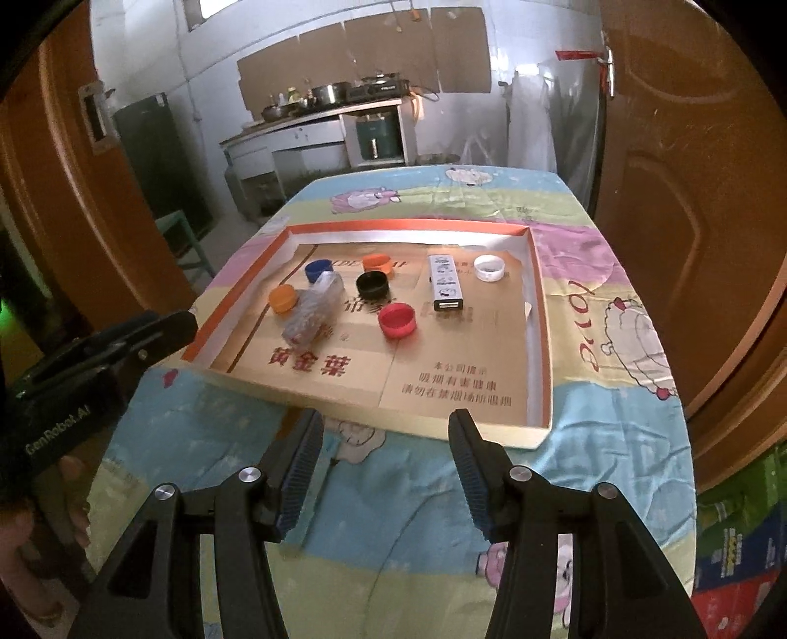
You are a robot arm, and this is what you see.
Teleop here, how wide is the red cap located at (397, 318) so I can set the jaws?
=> 3.0 centimeters
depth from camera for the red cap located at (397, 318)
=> 24.9 centimeters
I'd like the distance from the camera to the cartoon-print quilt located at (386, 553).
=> 14.2 centimeters
